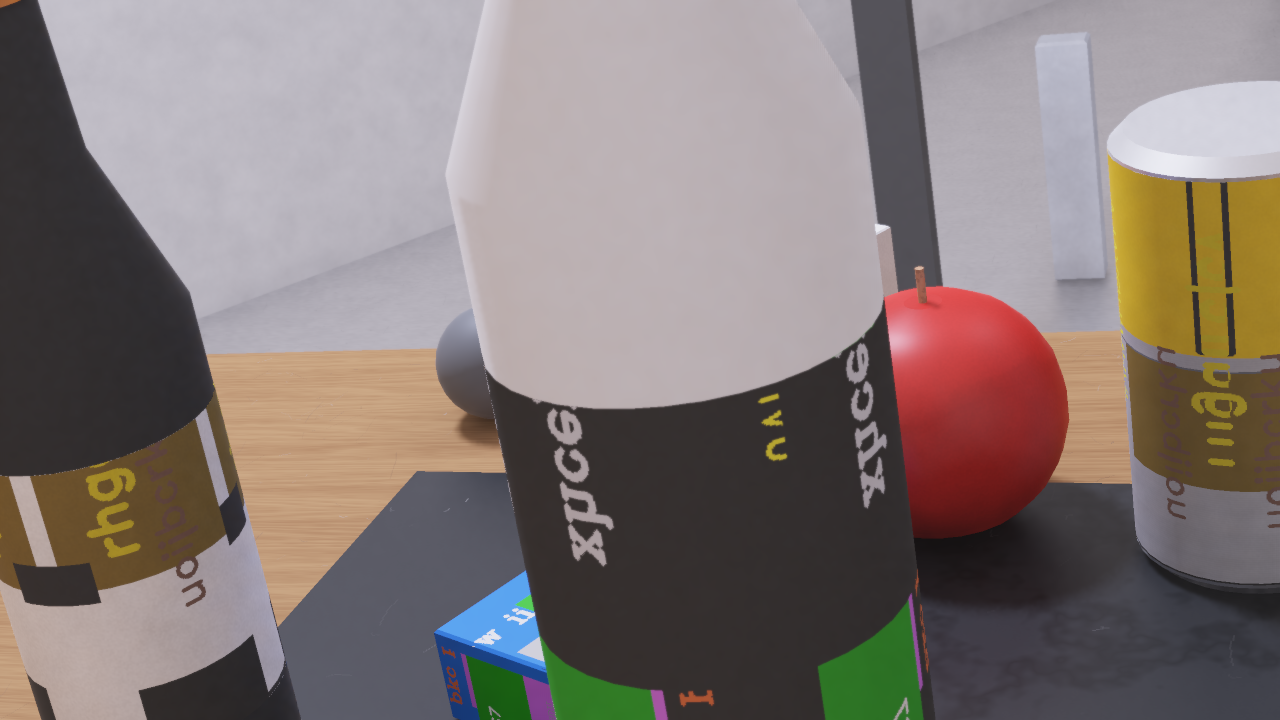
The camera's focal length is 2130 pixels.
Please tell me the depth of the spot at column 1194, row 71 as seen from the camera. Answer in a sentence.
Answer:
Relative to the camera, the spot at column 1194, row 71 sits at a depth of 373.3 centimeters.
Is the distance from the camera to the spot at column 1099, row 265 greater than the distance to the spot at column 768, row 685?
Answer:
yep
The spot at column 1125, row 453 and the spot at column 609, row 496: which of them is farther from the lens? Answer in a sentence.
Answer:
Of the pair the spot at column 1125, row 453 and the spot at column 609, row 496, the one farther out is the spot at column 1125, row 453.
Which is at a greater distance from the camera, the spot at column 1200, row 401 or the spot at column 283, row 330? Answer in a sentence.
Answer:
Between the spot at column 1200, row 401 and the spot at column 283, row 330, the one lying at greater depth is the spot at column 283, row 330.
